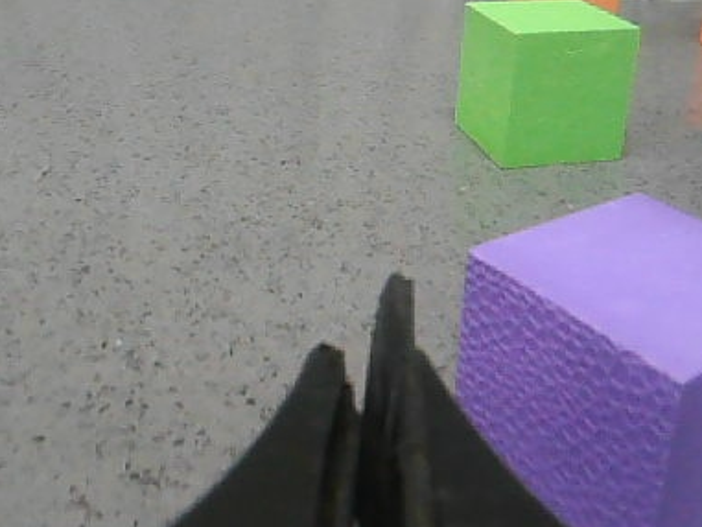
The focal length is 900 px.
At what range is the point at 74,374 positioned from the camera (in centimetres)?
26.1

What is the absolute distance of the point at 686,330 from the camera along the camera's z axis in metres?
0.178

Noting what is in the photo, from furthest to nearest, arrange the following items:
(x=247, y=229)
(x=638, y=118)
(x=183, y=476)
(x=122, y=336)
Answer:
(x=638, y=118) → (x=247, y=229) → (x=122, y=336) → (x=183, y=476)

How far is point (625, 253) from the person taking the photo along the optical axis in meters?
0.204

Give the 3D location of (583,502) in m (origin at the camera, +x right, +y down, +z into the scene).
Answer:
(0.050, 0.051, 0.196)

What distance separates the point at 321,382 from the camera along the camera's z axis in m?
0.112

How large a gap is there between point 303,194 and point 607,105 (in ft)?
0.470

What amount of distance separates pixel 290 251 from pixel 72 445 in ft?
0.382

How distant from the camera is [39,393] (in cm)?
25.3

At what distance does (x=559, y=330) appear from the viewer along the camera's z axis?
0.187m

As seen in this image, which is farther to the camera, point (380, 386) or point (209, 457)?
point (209, 457)

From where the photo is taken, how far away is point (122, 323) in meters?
0.284

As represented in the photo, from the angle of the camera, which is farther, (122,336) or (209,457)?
(122,336)

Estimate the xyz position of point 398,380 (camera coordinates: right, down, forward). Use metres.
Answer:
(0.006, 0.014, 0.108)

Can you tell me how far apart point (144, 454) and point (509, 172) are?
0.225 metres

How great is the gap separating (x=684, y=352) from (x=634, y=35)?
251mm

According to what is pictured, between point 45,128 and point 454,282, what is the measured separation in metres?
0.229

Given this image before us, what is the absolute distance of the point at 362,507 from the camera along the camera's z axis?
11.2 cm

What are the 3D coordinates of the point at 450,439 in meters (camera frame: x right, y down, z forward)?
(0.010, 0.018, 0.094)

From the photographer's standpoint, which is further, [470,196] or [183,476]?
[470,196]

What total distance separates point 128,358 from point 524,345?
125 millimetres

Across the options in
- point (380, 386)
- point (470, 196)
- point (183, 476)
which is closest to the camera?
point (380, 386)

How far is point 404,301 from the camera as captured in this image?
0.129 meters
